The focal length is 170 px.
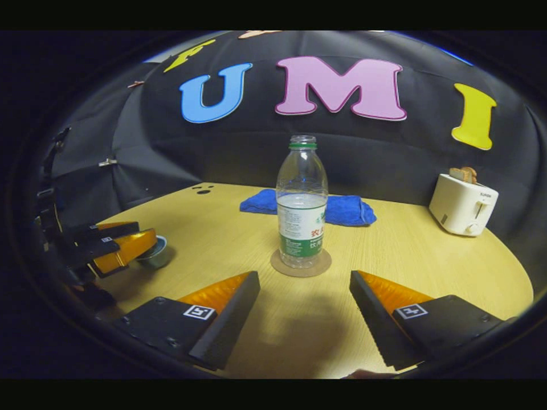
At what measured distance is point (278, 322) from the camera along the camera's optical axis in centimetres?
15.4

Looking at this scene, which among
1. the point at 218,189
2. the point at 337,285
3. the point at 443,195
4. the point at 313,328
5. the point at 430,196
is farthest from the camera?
the point at 218,189

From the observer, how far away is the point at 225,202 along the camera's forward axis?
52.9 cm

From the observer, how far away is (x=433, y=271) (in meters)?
0.17

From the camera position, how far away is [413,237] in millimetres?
284

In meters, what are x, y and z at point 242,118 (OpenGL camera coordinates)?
(-0.123, 0.343, -0.516)

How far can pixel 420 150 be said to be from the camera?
34.9 cm

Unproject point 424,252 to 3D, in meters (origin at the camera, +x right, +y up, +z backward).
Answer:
(0.295, -0.103, -0.228)

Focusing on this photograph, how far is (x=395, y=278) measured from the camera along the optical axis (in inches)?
7.45

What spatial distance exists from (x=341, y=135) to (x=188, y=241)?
51.4 centimetres

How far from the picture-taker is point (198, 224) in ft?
1.31

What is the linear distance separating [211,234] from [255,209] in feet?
0.47

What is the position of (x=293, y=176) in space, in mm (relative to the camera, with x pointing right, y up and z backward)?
(23, 37, -199)

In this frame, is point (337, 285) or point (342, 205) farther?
point (342, 205)

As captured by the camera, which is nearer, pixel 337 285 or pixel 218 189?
pixel 337 285

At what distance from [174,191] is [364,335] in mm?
859

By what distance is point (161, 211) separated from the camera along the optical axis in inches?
19.42

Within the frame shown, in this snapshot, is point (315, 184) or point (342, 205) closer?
point (315, 184)

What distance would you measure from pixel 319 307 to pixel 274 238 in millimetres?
186

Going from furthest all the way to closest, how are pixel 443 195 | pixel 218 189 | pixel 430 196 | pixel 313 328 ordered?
pixel 218 189
pixel 430 196
pixel 443 195
pixel 313 328

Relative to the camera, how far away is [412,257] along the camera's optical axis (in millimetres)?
227

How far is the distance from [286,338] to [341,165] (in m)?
0.53

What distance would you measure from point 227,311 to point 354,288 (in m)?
0.10
